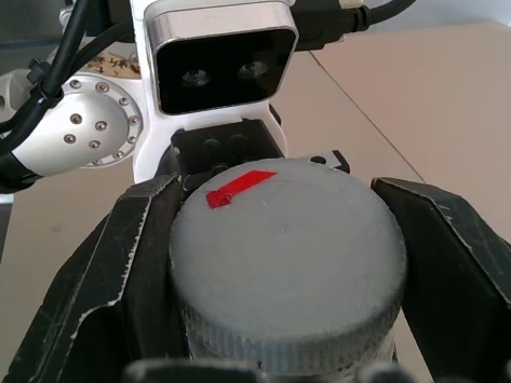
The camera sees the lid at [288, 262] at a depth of 7.7 cm.
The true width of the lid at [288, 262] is 4.2 cm.
